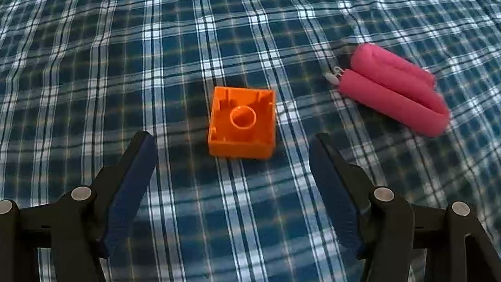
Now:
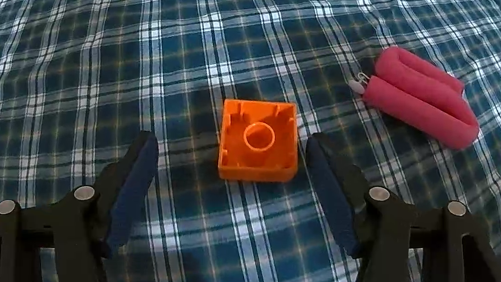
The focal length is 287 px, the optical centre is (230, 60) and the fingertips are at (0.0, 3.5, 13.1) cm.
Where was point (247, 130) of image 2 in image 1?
[233, 112]
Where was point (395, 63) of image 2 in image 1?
[369, 58]
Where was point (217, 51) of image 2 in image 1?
[211, 48]
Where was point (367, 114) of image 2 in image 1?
[342, 103]
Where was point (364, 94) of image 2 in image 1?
[339, 85]
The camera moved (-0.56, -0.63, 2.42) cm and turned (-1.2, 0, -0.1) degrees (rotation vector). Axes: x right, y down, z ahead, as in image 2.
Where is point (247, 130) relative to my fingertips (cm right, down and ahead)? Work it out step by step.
Same point in image 1: (233, 112)
Lens distortion: small
With the camera's turn undone = (233, 112) rotated by (1.2, 0, 0.1) degrees = (233, 106)
Shift in y = 106 − 130 = -24 px
Pixels from centre = 106 − 60 = 46 px
Depth = (focal length × move down − pixels from centre × move ahead) / shift = (287 × (-0.63) − 46 × 2.42) / (-24) = (-180.81 − 111.32) / (-24) = -292.13 / (-24) = 12.2 cm
Right of the camera = (x − centre x) × depth / focal length = (247 − 230) × 12.2 / 287 = 0.7 cm
Down from the camera = (y − centre y) × depth / focal length = (130 − 60) × 12.2 / 287 = 3.0 cm
Offset = (right, down, depth) − fingertips = (0.7, 3.0, 12.2) − (0.0, 3.5, 13.1) = (0.7, -0.5, -0.9) cm
Between the fingers? yes
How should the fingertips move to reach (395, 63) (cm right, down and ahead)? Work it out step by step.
Same point in image 1: (369, 58)
Lens distortion: too large to triangulate
Estimated depth ≈ 13.8 cm
Right of the camera ≈ 8.9 cm
Down from the camera ≈ 0.1 cm
Offset = (right, down, depth) − fingertips = (8.9, 0.1, 13.8) − (0.0, 3.5, 13.1) = (8.9, -3.4, 0.7) cm
Between the fingers? no
